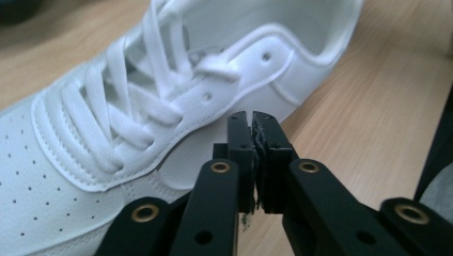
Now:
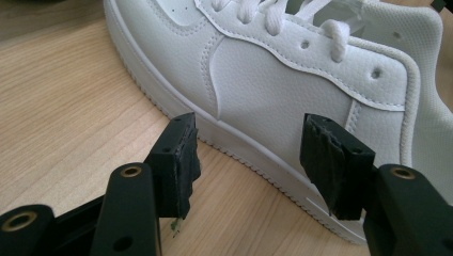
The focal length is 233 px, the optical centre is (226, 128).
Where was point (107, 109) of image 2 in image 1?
hidden
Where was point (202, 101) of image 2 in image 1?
hidden
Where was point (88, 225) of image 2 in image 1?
on the gripper
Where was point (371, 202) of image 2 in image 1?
on the gripper
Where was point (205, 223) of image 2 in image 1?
hidden
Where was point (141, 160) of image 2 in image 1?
hidden
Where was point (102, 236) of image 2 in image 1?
on the gripper
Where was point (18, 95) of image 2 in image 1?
out of view
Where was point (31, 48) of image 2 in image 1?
out of view
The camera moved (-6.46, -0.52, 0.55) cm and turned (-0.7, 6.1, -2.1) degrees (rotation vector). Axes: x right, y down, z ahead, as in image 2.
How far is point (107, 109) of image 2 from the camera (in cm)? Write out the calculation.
Same point in image 1: hidden, so can't triangulate
Depth by eye ≈ 14.9 cm
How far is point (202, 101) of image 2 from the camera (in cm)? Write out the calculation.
Same point in image 1: hidden, so can't triangulate
Depth by eye ≈ 13.4 cm
